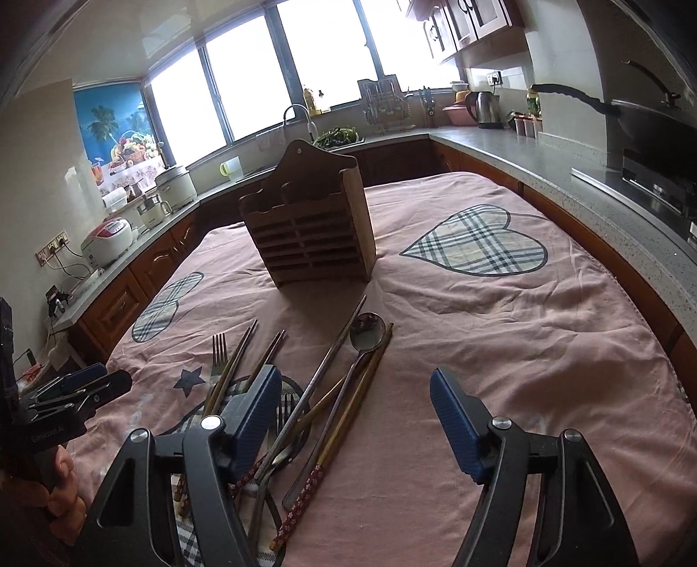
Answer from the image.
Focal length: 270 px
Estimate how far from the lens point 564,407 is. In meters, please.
Roughly 0.136 m from the viewpoint.
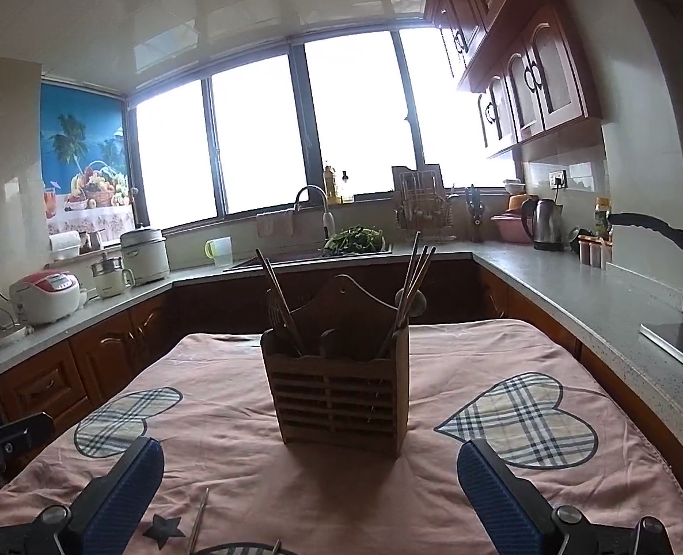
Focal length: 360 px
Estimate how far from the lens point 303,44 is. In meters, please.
Roughly 2.026 m from the viewpoint.
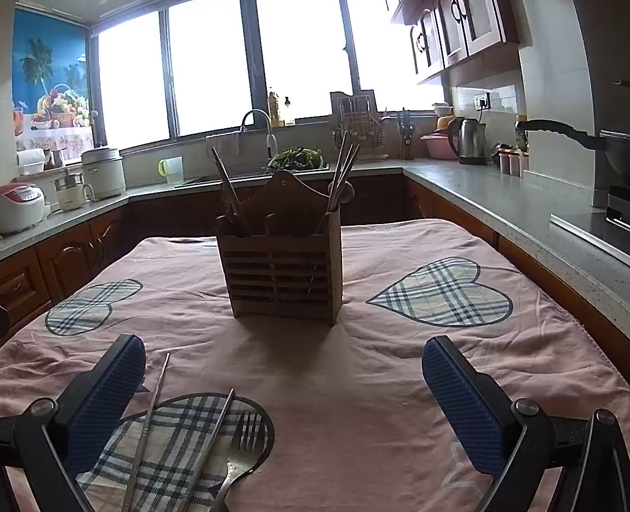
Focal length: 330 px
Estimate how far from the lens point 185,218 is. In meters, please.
Roughly 1.611 m from the viewpoint.
